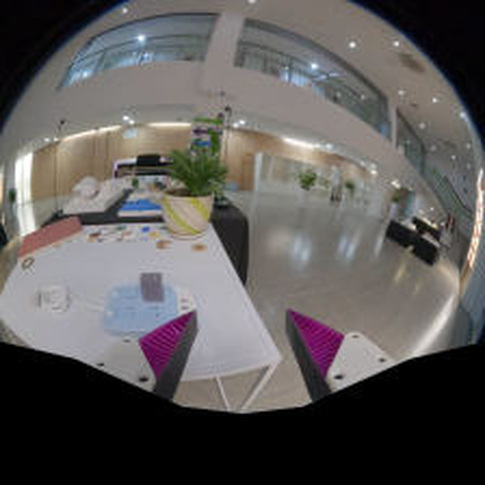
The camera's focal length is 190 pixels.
<question>Planning a pinch grasp: is the yellow pot narrower than the 30 centimetres finger gap? (yes/no)</question>
<answer>yes</answer>
<question>Ranking the white table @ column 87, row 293 and the yellow pot by distance from the camera, which comes out farther?</question>
<answer>the yellow pot</answer>
